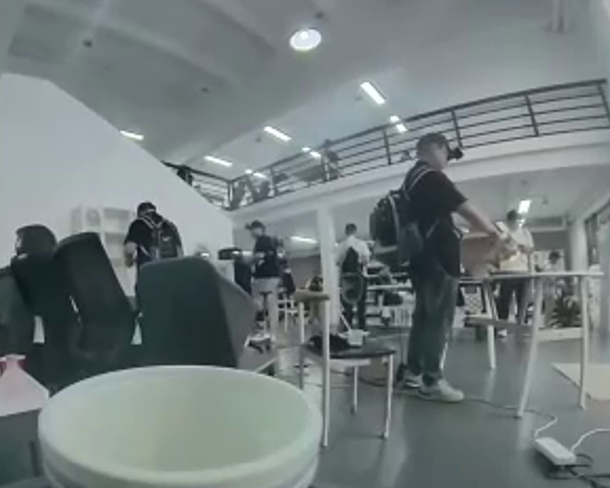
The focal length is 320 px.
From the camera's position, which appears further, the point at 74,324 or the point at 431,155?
the point at 431,155

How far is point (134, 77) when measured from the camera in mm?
5710

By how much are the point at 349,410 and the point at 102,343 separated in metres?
1.372

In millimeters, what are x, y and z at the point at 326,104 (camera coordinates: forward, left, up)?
(6829, -527, 2859)

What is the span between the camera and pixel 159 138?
7366 mm

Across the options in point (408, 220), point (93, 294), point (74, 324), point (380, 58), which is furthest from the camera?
point (380, 58)

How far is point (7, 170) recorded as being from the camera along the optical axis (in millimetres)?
2324

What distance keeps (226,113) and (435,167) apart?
6.313 meters

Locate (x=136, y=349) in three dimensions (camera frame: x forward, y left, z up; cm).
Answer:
(109.9, 66.3, -41.3)

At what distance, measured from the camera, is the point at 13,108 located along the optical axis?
8.259 feet

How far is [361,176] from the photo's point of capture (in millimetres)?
5692

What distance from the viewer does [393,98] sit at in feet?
20.986

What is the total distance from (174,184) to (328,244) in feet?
9.436

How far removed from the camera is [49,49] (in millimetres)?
4341

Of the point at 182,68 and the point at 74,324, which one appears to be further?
the point at 182,68

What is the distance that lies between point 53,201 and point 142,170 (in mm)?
1394

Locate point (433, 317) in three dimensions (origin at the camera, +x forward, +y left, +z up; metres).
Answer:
(1.996, -0.804, -0.420)

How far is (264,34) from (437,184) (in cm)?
556.0

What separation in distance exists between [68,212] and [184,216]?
5.693 feet

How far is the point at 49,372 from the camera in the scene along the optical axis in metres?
1.259

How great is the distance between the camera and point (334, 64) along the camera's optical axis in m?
6.169

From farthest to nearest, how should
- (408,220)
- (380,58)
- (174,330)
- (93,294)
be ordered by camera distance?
(380,58) → (408,220) → (93,294) → (174,330)
